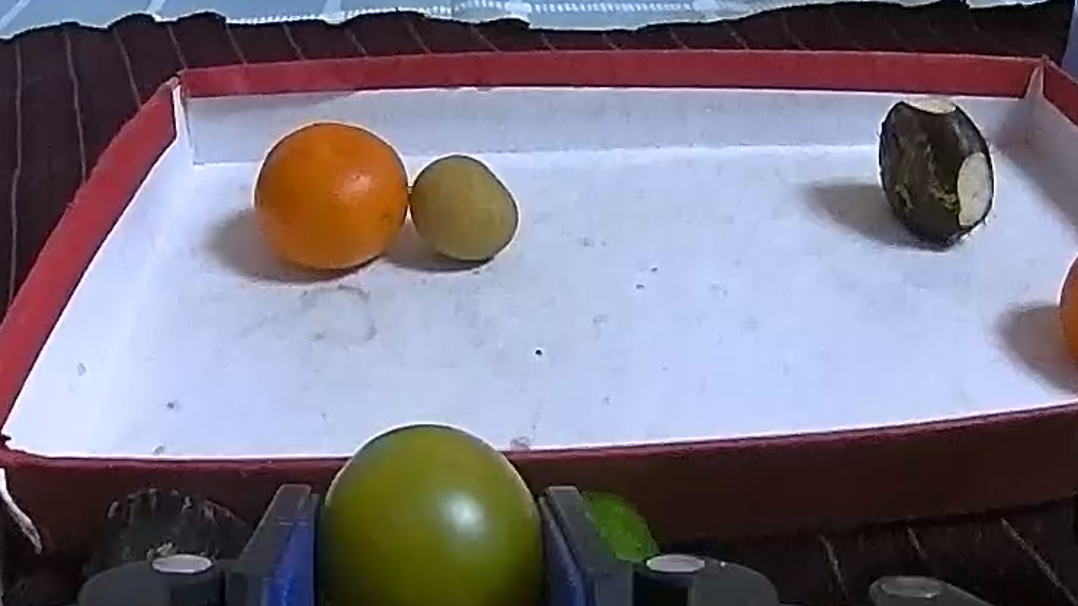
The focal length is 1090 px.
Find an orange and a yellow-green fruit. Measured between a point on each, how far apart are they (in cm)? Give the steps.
Orange: at (329, 199), depth ≈ 29.2 cm
Yellow-green fruit: at (465, 212), depth ≈ 29.8 cm
Offset in the image plane ≈ 3.7 cm
Depth offset = 29.8 - 29.2 = 0.6 cm
Straight-line distance = √(offset in the image plane² + depth offset²) = √(3.7² + 0.6²) = 3.7 cm
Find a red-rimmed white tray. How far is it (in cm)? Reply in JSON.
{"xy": [708, 330], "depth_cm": 27.4}
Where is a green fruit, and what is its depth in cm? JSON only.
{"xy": [424, 534], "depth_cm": 13.6}
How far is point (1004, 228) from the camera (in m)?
0.31
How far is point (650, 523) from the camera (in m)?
0.20
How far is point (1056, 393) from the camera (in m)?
0.24
